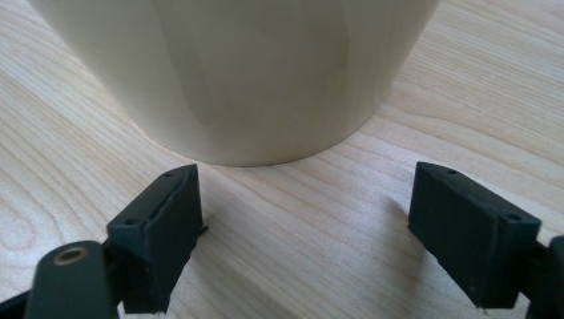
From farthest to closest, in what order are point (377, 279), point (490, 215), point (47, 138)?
point (47, 138) > point (377, 279) > point (490, 215)

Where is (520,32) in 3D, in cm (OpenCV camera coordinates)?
(12.9, -6.8, 15.4)

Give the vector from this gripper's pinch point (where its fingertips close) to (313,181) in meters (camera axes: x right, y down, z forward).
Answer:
(0.003, 0.002, -0.001)

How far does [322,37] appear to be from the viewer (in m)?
0.066

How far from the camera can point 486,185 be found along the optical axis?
4.33 inches

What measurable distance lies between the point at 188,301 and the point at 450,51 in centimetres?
16.3

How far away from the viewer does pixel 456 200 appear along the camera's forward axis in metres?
0.069

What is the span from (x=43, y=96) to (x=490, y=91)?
208 millimetres

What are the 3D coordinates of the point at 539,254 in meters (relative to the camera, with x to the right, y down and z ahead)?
(0.053, 0.020, 0.059)

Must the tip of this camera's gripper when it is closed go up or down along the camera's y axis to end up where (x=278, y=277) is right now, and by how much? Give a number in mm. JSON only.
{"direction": "down", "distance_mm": 32}

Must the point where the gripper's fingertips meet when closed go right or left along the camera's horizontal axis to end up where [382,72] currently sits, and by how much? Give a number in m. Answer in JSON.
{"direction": "right", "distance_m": 0.024}

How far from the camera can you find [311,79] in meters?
0.077

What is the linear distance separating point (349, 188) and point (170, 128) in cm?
6.8

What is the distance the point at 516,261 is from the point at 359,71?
59 mm

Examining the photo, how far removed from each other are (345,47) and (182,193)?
55 mm

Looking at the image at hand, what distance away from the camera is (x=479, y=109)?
0.421 feet

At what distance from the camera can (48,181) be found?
0.366 ft

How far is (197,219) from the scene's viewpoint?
0.093 meters

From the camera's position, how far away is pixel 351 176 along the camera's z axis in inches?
4.42

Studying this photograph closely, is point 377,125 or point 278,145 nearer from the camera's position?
point 278,145

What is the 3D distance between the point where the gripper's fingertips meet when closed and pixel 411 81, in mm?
72

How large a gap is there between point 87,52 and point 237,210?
66mm

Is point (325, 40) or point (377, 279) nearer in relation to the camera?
point (325, 40)

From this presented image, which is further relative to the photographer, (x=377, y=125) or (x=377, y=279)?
(x=377, y=125)

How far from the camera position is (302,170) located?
0.113 metres

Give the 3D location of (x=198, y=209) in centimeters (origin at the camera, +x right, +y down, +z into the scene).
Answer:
(-2.5, 1.5, 8.8)

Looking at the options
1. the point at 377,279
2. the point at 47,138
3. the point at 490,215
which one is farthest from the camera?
the point at 47,138
